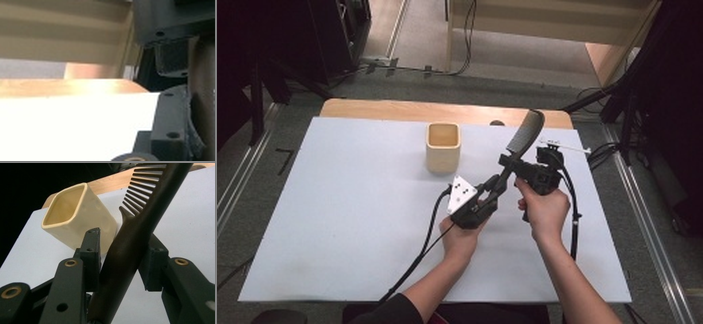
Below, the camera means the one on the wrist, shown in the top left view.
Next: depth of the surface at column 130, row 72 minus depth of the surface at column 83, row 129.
5.0 ft.
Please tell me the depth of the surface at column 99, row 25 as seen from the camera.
5.5 ft.
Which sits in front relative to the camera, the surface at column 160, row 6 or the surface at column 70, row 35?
The surface at column 160, row 6.
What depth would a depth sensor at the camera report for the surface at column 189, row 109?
0.3 ft.
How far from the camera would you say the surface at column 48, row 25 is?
5.1 ft.
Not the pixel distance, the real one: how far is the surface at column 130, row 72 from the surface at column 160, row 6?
5.8 ft.
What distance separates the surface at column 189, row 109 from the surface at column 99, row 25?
5.3 ft.
